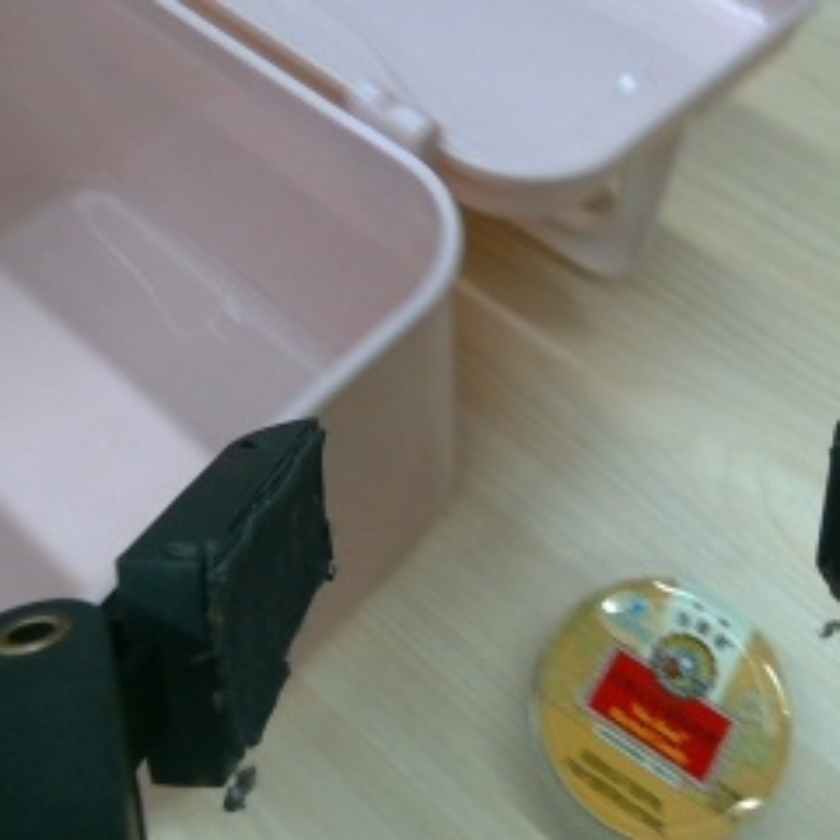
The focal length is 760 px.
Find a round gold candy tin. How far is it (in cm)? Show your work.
Position in the image: (659, 698)
Edges: (533, 708), (789, 708)
Size in the image = 789 - 533 = 256 px
Real size: about 7.0 cm
Depth = focal length * real size / size in the image = 760 * 7.0 / 256 = 20.8 cm
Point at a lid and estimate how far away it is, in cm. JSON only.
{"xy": [547, 82], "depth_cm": 21.9}
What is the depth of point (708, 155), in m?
0.330
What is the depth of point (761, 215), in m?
0.316
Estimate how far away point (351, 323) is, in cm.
23.3
